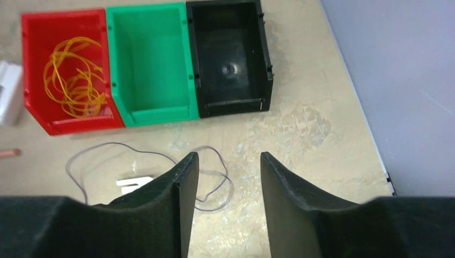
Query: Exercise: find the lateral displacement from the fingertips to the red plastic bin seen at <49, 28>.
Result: Probably 28.2 centimeters left.
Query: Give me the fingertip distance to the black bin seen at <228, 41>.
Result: My estimate: 34.7 centimeters.
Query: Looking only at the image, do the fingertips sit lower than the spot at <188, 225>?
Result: No.
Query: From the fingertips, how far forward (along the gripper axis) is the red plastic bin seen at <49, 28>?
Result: 26.9 centimeters.
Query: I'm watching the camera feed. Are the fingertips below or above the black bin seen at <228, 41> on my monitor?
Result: The fingertips appear below the black bin seen at <228, 41> in the picture.
